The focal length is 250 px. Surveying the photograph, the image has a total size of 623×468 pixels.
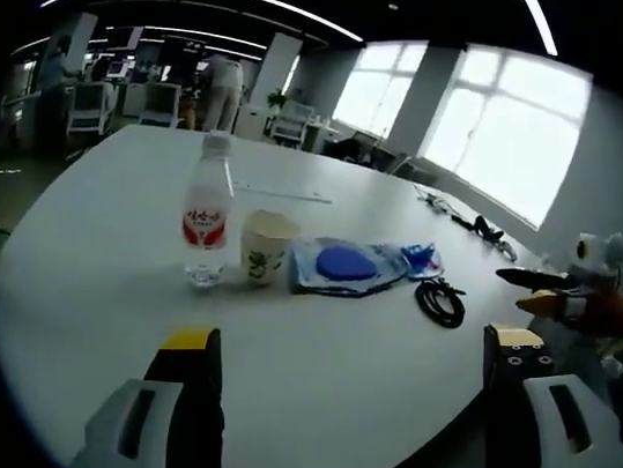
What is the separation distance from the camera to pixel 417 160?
2.677 metres

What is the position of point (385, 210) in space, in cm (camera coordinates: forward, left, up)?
(76.1, -23.7, 7.4)

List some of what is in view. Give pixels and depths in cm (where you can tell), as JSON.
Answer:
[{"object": "small blue packet", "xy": [422, 257], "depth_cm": 48.4}, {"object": "large white round-edged table", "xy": [102, 289]}, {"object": "coiled black cable", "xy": [443, 302]}]

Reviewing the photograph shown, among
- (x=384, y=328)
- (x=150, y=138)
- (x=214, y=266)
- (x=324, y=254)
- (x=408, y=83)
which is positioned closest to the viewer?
(x=214, y=266)

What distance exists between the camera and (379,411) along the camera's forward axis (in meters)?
0.191

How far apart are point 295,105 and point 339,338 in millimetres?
3281

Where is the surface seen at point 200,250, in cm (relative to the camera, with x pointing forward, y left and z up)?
(24.5, 12.0, -1.8)

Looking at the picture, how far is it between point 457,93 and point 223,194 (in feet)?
10.229

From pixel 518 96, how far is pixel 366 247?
2.650m

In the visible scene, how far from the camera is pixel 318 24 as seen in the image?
3620 mm

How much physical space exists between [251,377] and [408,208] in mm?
856

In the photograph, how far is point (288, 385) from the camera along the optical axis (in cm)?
20.1

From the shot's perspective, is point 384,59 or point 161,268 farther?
point 384,59

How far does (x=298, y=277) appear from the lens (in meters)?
0.327

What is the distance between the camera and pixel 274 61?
4.379 meters

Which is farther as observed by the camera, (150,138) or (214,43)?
(214,43)

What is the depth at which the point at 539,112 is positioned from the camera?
1347 mm

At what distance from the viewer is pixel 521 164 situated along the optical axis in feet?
5.288
